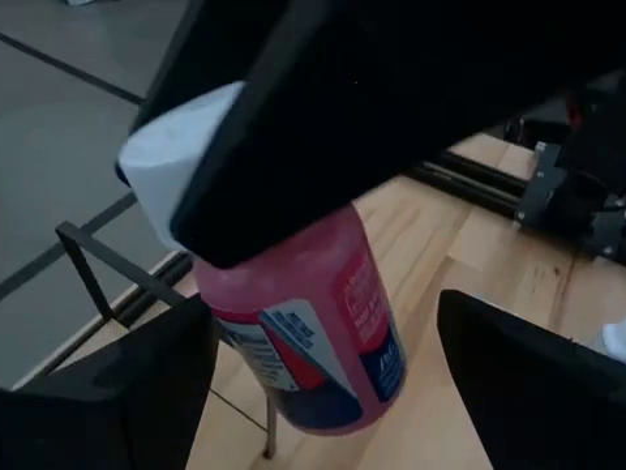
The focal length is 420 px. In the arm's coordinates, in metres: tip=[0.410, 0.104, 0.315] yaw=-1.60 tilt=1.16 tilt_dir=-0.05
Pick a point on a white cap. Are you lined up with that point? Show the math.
White cap: pixel (172, 157)
Where the gripper would land, going straight down: (336, 312)
Offset right in the image ~ -0.031 m
Offset up in the image ~ -0.012 m (as if seen from straight overhead; perspective puts the point's pixel above the landing spot)
Image right, in the arm's axes = (cos(yaw), sin(yaw)) = (cos(-1.60), sin(-1.60)) = (-0.029, -1.000)
Image up, in the arm's axes = (-sin(yaw), cos(yaw)) = (1.000, -0.029)
Move = offset right * image right + offset up * image up = -0.031 * (-0.029, -1.000) + (-0.012) * (1.000, -0.029) = (-0.011, 0.031) m
New position = tip + move = (0.410, 0.104) + (-0.011, 0.031) = (0.399, 0.135) m
Distance to move = sqrt((-0.011)**2 + 0.031**2) = 0.033 m
Lined up (within 0.02 m)? 0.033 >= 0.02, so no
